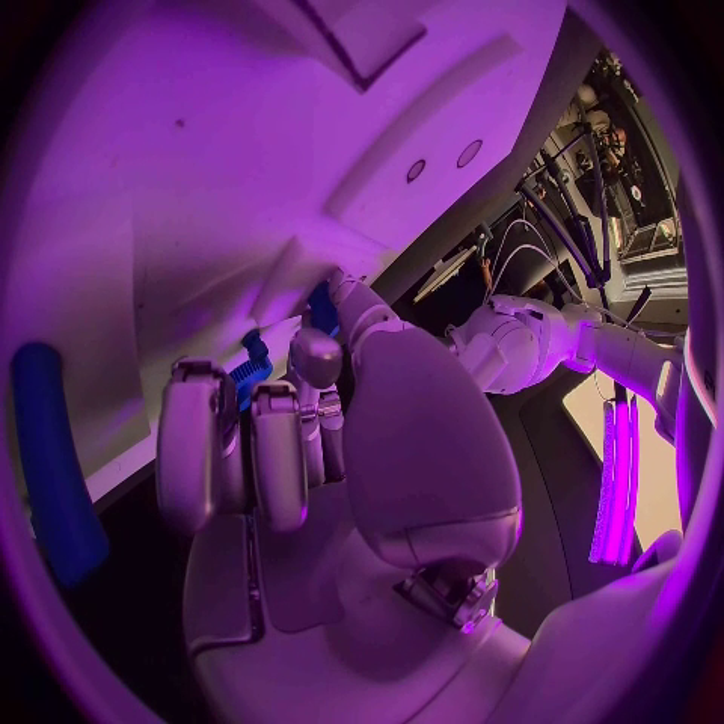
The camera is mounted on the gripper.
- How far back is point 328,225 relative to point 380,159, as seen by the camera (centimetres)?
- That's about 2.4 cm.
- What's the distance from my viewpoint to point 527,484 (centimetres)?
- About 137.1 cm from the camera.
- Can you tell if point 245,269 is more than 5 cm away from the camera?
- yep
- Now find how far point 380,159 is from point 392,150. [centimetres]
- My estimate is 0.6 cm.
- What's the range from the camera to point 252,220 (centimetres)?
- Looks like 6.0 cm.
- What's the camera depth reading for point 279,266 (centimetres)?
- I'd say 9.0 cm.
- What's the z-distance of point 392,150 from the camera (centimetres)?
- That's 6.5 cm.
